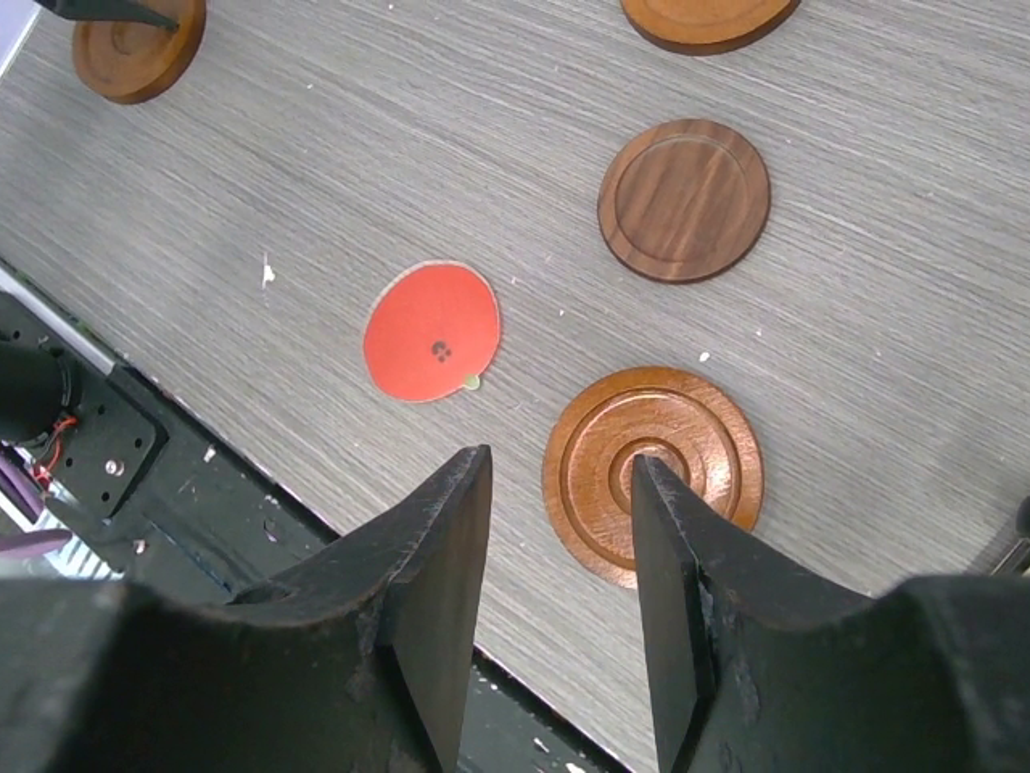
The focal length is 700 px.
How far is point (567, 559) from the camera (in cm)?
35.8
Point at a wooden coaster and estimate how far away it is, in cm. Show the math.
Position in the image: (686, 181)
Edges: (599, 201), (770, 201)
Size in pixels = 770 - 599 = 171 px
Real size ≈ 8.9 cm
Distance from the camera = focal length * real size / size in pixels = 700 * 8.9 / 171 = 36.4 cm
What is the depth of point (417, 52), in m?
0.432
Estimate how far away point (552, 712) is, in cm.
35.1
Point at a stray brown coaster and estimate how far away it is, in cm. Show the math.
Position in the image: (652, 411)
Edges: (548, 517), (746, 420)
Size in pixels = sqrt((746 - 548)^2 + (517 - 420)^2) = 220 px
Real size ≈ 11.0 cm
Distance from the camera = focal length * real size / size in pixels = 700 * 11.0 / 220 = 35.0 cm
